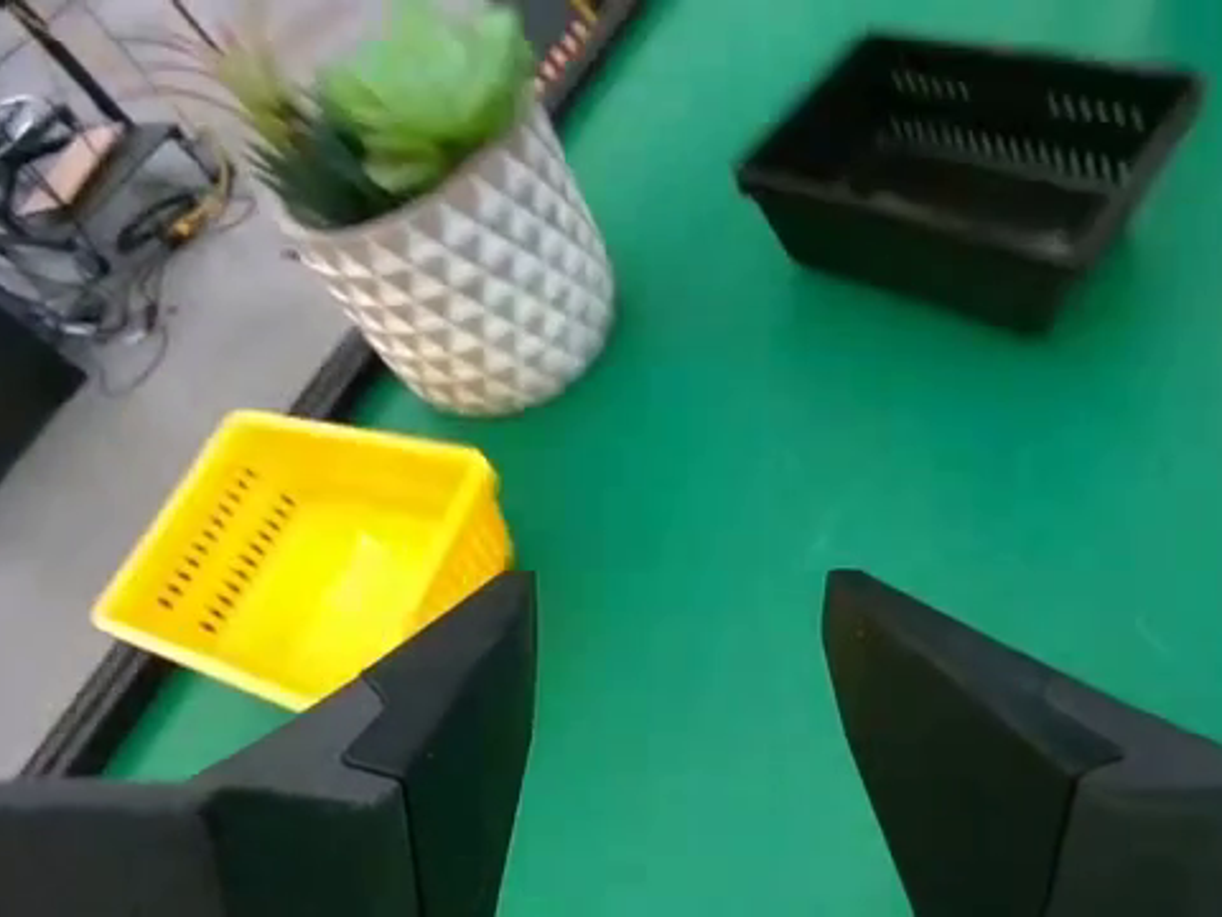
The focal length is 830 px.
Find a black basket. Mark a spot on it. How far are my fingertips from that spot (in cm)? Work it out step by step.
Where the fingertips would meet: at (689, 610), depth ≈ 11.0 cm
Black basket: at (948, 179), depth ≈ 41.4 cm
Forward = object depth - fingertip depth = 41.4 - 11.0 = 30.4 cm
Right of the fingertips ≈ 15.9 cm
Down from the fingertips ≈ -16.3 cm
Straight-line distance = √(forward² + right² + down²) = √(30.4² + 15.9² + (-16.3)²) = 38.0 cm
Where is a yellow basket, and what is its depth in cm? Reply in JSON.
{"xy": [327, 536], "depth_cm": 40.8}
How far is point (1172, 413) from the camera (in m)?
0.311
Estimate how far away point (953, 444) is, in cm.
33.4
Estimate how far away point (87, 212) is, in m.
2.591
